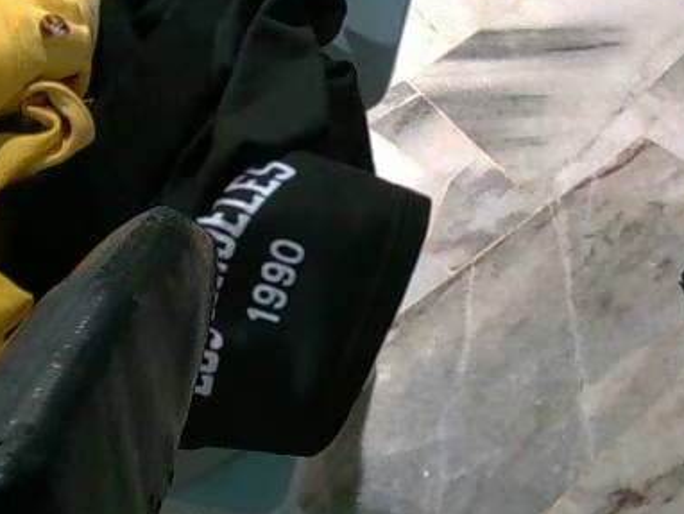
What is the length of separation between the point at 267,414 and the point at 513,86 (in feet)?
3.352

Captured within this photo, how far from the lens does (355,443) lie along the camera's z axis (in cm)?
87.7

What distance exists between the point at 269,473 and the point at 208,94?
319mm

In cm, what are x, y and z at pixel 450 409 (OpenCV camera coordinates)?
(13.3, 18.7, 89.7)

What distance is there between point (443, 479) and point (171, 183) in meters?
0.617

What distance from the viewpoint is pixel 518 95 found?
3.967 ft

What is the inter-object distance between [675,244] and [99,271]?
3.558 ft

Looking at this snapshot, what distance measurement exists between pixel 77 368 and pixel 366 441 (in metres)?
0.840

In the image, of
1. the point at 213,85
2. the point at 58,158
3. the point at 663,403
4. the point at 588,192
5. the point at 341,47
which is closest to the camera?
the point at 58,158

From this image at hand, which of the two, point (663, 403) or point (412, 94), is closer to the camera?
point (663, 403)

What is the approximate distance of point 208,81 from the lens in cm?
37.6

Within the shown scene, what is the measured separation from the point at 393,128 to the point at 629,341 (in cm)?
48.8

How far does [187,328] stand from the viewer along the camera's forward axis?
3.66 inches

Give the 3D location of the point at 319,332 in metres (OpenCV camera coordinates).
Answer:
(-0.010, 0.034, 0.330)

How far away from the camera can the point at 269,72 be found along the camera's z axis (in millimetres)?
376

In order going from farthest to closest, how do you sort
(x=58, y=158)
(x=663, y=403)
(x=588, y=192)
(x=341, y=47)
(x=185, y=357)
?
(x=588, y=192) → (x=663, y=403) → (x=341, y=47) → (x=58, y=158) → (x=185, y=357)

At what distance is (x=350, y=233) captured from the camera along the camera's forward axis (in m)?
0.336

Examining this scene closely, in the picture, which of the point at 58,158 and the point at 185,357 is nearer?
the point at 185,357

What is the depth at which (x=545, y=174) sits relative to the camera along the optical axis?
111.1 cm

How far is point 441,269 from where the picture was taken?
101.3cm

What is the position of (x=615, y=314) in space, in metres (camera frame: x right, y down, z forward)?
(0.369, 0.078, 0.969)

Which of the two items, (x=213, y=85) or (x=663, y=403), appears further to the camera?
(x=663, y=403)

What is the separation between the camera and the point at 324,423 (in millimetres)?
333
